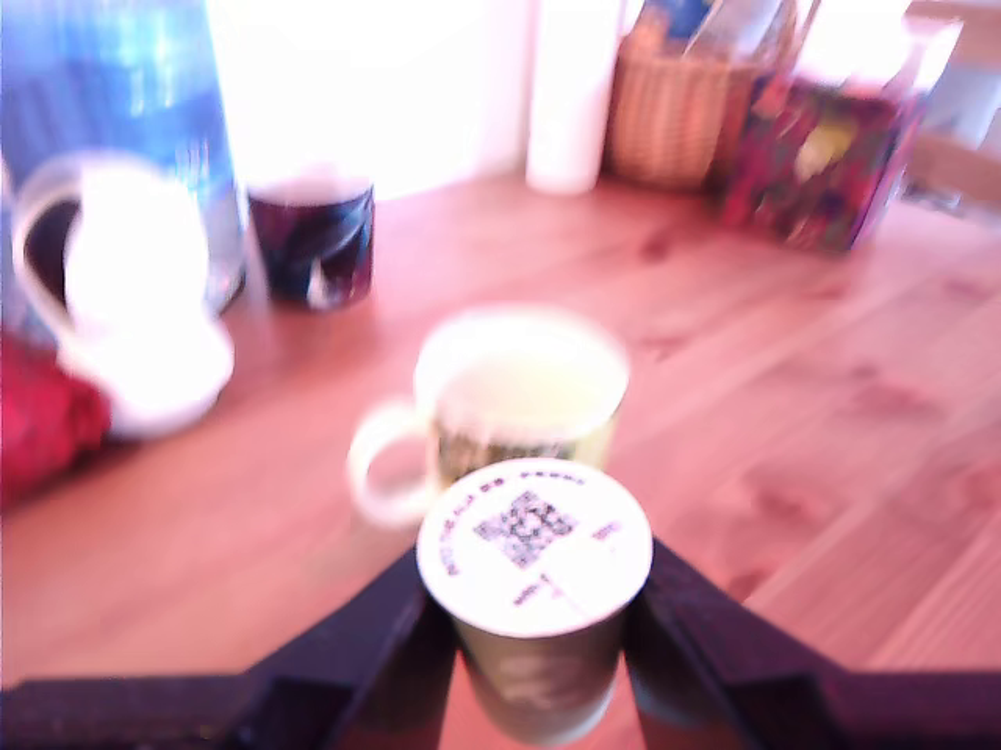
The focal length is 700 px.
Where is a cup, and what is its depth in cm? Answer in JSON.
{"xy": [537, 546], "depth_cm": 10.0}
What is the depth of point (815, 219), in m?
0.574
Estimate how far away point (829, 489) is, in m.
0.344
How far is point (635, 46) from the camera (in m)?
0.615
